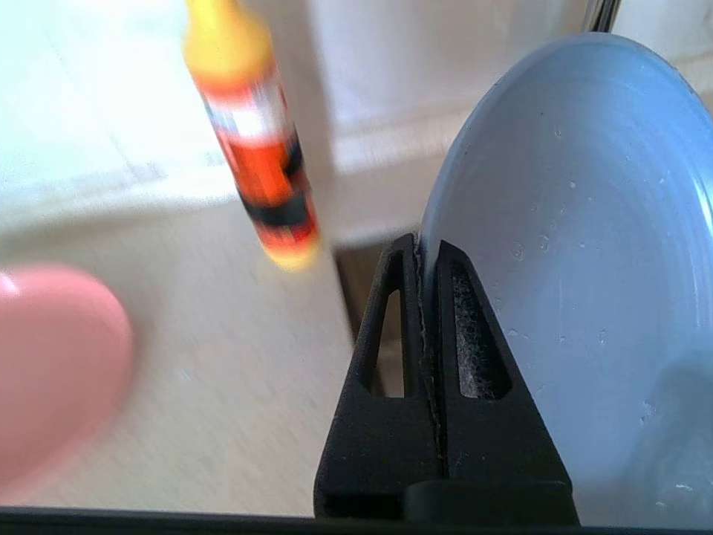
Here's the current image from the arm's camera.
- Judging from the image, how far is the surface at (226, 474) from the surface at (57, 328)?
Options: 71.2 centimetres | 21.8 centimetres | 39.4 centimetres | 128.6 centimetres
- 21.8 centimetres
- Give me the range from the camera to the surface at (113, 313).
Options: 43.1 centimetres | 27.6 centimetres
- 43.1 centimetres
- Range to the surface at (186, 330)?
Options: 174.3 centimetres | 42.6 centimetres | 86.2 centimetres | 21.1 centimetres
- 42.6 centimetres
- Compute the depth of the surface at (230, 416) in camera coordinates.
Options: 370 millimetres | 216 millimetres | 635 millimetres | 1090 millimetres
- 370 millimetres
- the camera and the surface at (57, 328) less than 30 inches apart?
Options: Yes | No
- Yes
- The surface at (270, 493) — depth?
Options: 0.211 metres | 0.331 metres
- 0.331 metres
